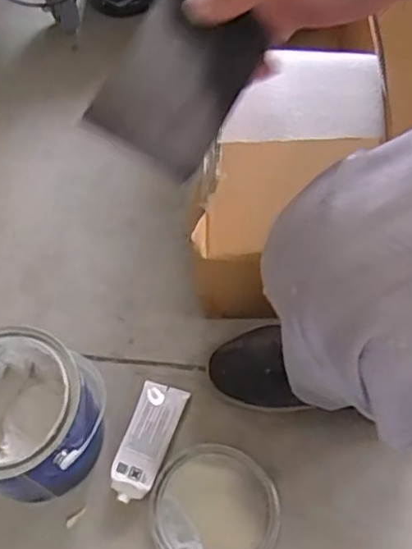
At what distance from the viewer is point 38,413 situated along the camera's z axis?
0.671 meters

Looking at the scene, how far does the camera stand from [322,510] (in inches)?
27.66

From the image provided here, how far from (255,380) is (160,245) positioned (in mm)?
228

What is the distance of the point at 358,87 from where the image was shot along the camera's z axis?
0.754 meters

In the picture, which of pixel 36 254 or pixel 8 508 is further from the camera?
pixel 36 254

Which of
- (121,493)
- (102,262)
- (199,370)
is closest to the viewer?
(121,493)

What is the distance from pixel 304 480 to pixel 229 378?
13.8 cm

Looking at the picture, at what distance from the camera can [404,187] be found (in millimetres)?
301

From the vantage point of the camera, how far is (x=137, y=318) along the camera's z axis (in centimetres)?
81.0

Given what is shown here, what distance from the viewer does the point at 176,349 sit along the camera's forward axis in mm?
799

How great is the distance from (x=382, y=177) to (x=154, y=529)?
20.46 inches

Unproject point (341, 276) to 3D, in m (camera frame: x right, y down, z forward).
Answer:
(0.065, 0.001, 0.302)

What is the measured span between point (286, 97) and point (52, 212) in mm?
381

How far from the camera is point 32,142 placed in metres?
0.966

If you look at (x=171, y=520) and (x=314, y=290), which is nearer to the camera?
(x=314, y=290)

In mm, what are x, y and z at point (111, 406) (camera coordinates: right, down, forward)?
(-114, 158, 760)

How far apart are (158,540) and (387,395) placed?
0.452 m

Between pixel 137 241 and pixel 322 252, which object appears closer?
pixel 322 252

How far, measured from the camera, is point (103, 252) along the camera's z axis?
87.5 cm

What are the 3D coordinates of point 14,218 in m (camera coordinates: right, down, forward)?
(-0.275, -0.080, 0.887)

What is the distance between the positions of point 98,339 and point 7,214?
0.243m

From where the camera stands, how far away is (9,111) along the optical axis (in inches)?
39.07

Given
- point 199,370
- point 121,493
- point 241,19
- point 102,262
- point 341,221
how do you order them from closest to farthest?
point 341,221
point 241,19
point 121,493
point 199,370
point 102,262
